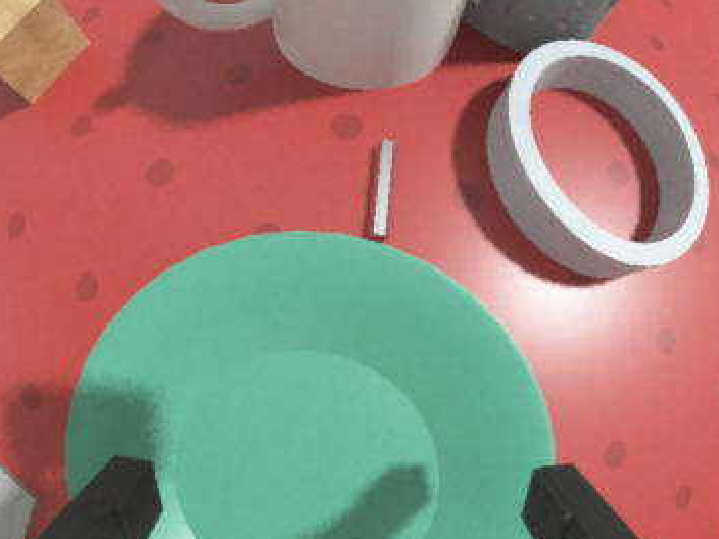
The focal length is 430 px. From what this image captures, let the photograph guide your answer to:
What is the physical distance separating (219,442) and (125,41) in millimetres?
175

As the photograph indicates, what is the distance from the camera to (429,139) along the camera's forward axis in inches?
6.02

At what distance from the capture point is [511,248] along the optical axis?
5.76 inches

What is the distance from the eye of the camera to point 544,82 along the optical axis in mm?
154

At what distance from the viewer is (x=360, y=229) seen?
14.5 centimetres

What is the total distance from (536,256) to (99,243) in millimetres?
160

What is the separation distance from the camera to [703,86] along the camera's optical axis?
0.562 ft

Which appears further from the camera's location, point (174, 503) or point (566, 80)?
point (566, 80)

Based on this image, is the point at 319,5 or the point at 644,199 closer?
the point at 319,5

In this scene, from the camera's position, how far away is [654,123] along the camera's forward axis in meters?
0.148

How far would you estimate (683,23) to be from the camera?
181 mm

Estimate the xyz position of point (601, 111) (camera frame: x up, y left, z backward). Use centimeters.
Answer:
(7.1, -10.6, -16.1)

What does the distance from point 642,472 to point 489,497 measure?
7.3cm

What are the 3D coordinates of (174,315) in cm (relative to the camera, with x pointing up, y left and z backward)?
(-1.3, 5.6, -12.2)

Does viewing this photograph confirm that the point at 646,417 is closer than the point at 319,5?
No

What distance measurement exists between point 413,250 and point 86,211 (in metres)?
0.124

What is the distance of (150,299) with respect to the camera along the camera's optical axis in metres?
0.119
